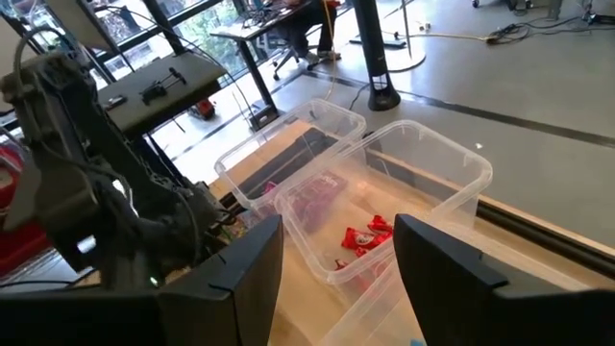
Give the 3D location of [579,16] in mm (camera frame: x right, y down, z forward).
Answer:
(2182, -1286, 2539)

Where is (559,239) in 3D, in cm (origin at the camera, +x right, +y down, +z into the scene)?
(33.9, 9.1, 42.5)

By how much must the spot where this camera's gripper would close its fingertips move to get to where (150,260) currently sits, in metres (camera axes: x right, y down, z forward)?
(-0.203, 0.085, 0.257)

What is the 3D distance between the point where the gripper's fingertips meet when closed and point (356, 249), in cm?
44.4

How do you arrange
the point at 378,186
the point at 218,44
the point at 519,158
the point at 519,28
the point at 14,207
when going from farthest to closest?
the point at 218,44 → the point at 519,28 → the point at 519,158 → the point at 14,207 → the point at 378,186

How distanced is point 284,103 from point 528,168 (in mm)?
2047

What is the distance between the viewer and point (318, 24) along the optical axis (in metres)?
2.977

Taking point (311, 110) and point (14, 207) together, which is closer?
point (311, 110)

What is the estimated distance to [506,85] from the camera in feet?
7.192

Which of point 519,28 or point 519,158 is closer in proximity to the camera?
point 519,158

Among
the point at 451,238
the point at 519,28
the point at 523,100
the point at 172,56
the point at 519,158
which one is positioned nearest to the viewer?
the point at 451,238

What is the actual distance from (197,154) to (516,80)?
2.581 meters

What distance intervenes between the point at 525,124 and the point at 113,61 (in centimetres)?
354.5

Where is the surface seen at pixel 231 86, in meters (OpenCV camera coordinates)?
(-0.955, -1.003, 3.606)

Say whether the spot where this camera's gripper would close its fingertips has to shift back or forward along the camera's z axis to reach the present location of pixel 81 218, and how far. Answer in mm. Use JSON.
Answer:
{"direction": "forward", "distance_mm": 215}

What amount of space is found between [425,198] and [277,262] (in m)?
0.522

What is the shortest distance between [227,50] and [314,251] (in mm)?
3315

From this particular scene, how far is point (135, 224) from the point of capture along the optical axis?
36.0 cm

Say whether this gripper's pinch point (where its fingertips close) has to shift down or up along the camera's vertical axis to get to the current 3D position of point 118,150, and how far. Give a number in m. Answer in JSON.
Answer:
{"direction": "up", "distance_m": 0.056}

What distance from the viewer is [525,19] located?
9.193 ft

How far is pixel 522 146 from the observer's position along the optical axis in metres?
1.743

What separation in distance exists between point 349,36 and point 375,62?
1683mm

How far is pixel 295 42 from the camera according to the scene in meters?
3.119

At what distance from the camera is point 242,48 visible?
2409 millimetres

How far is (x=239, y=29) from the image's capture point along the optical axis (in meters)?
2.342

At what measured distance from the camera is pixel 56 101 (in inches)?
15.26

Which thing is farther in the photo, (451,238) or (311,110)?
(311,110)
